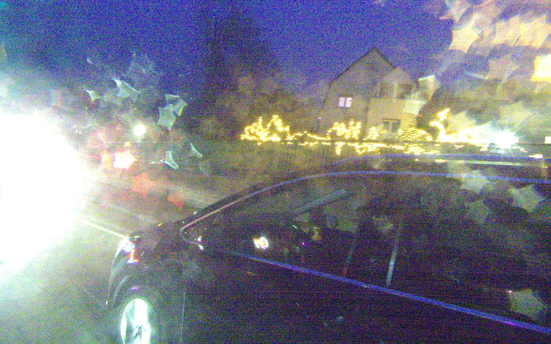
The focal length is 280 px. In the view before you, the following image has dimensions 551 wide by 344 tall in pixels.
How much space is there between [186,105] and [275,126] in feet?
75.4

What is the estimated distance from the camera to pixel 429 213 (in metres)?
1.31

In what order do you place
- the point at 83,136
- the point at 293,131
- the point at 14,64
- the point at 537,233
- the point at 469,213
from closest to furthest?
the point at 537,233 → the point at 469,213 → the point at 14,64 → the point at 293,131 → the point at 83,136

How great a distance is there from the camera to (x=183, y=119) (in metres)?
38.5

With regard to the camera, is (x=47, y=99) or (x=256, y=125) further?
(x=47, y=99)

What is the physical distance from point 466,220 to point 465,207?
76 millimetres

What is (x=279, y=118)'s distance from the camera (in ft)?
58.6

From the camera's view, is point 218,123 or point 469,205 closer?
point 469,205

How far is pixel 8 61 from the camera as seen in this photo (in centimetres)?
608

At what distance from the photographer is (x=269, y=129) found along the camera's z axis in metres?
18.2

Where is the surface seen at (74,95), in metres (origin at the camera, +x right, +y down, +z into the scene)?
(-5.00, -2.01, 6.98)

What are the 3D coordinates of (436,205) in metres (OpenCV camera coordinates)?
(0.70, 0.11, 1.24)

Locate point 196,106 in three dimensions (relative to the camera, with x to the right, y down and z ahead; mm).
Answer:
(-9746, -8470, 34204)

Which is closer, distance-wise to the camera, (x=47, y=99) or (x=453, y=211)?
(x=453, y=211)

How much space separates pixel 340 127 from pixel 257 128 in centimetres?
529

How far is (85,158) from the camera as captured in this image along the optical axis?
17.4 meters

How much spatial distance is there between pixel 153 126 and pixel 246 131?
36.7 meters

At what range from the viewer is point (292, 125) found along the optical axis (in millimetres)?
18601

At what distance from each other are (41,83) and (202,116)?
100ft

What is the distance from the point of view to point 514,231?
1.15m

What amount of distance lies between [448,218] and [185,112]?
4037cm

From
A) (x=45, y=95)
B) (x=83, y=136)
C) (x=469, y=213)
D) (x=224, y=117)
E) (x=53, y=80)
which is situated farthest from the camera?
(x=83, y=136)

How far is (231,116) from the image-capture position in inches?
1221
